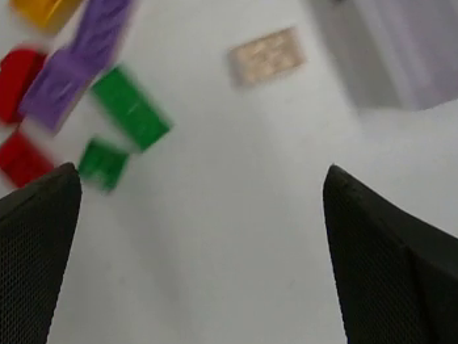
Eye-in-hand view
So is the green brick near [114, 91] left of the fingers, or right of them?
left
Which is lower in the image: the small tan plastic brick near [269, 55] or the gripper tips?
the gripper tips
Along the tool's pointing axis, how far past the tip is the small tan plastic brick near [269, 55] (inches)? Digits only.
8.1
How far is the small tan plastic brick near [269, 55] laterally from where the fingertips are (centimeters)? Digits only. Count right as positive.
+4.1
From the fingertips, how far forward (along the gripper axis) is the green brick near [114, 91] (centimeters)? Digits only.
18.2
